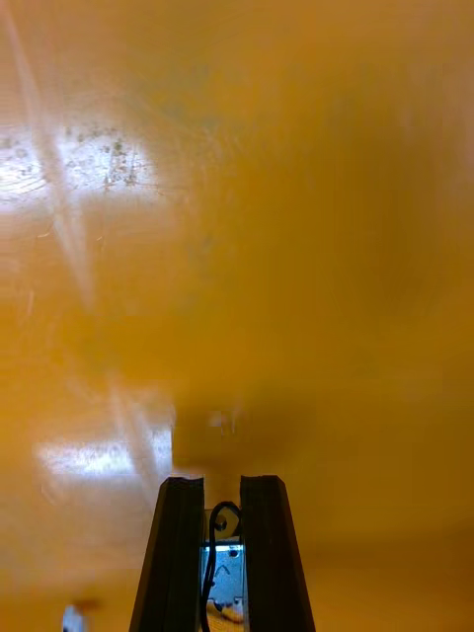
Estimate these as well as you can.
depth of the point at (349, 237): 9.0 cm.
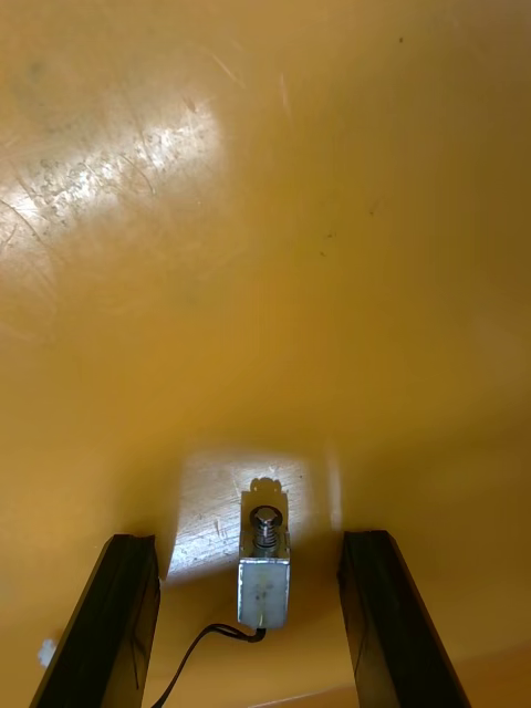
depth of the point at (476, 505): 9.2 cm.
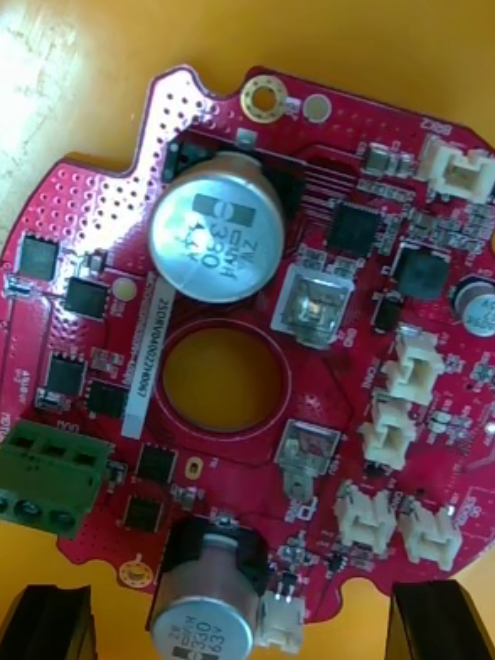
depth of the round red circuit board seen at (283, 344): 9.9 cm.
